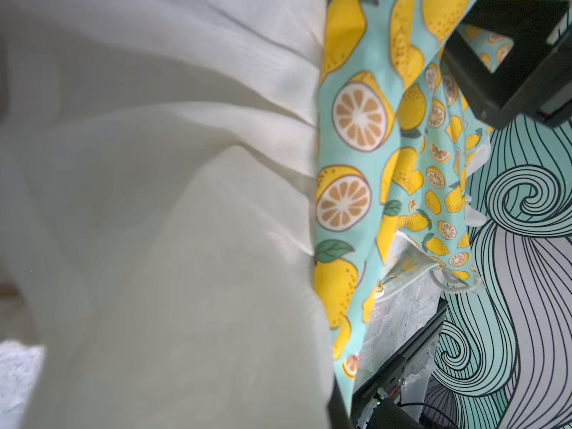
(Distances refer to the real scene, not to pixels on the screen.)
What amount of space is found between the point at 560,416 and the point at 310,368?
627 mm

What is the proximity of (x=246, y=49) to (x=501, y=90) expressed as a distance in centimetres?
14.4

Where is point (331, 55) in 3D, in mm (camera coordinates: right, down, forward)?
(15, -50, 80)

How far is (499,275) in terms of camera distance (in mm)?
421

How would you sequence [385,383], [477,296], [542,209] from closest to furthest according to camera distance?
[385,383], [542,209], [477,296]

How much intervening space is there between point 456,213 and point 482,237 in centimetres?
33.3

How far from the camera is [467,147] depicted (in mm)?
191

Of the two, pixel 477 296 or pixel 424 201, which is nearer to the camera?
pixel 424 201

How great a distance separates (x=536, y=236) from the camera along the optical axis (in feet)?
1.24

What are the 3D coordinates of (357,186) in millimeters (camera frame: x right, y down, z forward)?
(26, -9, 85)

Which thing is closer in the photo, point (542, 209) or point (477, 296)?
point (542, 209)

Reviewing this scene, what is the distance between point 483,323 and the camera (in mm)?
450

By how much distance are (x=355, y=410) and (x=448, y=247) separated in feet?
0.69

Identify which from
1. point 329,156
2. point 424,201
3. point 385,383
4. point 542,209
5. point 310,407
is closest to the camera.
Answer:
point 310,407

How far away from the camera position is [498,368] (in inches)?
17.34

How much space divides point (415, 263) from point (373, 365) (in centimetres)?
13.9

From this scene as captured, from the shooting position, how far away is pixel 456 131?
0.16 meters

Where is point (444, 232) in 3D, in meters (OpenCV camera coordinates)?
(0.150, 0.016, 0.215)

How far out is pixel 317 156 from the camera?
3.40 inches

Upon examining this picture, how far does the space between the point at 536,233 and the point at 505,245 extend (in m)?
0.05

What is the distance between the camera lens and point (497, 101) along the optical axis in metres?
0.13

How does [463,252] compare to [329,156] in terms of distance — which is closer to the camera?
[329,156]

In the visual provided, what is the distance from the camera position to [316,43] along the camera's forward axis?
0.08 meters
